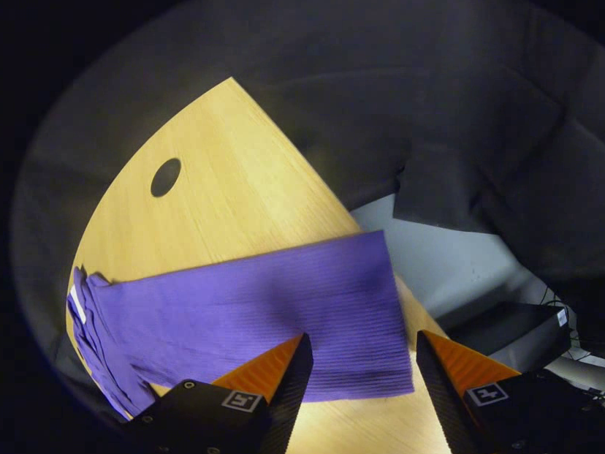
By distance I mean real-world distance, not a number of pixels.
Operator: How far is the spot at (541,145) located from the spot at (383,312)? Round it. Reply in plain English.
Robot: approx 45 cm
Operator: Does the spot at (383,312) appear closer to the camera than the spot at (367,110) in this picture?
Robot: yes
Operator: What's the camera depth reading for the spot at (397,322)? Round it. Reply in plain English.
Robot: Around 12 cm.
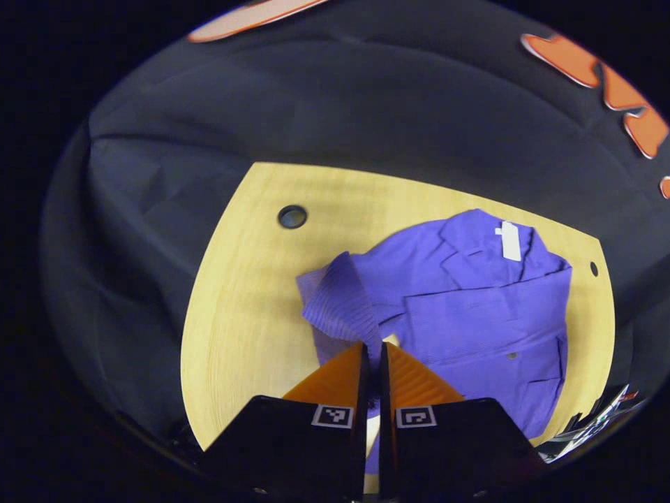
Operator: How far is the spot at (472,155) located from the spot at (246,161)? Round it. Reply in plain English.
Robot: approx 46 cm
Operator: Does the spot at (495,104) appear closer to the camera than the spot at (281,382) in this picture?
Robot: yes
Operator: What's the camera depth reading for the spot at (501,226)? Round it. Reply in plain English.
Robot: Around 39 cm.
